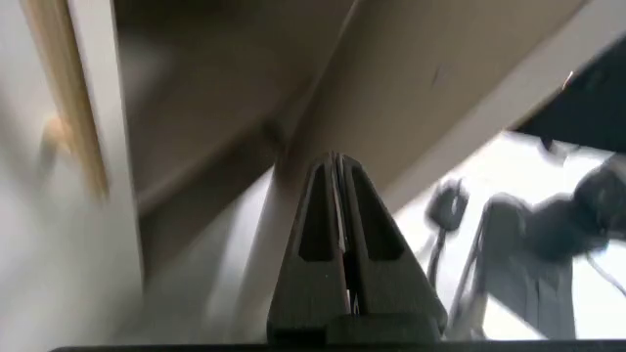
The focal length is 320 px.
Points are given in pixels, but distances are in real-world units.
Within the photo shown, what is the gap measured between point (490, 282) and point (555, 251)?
0.323 feet

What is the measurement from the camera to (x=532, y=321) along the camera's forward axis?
387 mm

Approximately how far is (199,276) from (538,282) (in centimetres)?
62.8

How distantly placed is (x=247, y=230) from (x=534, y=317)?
0.610m

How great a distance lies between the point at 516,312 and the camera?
393 mm

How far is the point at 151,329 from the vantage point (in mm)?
620

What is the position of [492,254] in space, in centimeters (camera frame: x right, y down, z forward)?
(24.8, 10.1, 43.2)

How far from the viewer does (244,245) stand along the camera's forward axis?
0.789 m

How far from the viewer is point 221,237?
77.6 cm

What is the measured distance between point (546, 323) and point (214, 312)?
586 mm

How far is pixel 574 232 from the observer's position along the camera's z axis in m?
0.408

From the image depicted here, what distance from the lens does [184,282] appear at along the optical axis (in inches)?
27.08

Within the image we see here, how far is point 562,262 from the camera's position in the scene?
424 millimetres

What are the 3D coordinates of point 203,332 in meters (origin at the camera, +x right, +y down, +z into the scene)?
(-0.220, 0.313, 0.651)

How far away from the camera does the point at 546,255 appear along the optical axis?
16.73 inches

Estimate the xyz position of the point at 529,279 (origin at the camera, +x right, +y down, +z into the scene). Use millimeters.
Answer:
(289, 130, 416)

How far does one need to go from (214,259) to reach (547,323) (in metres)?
0.626
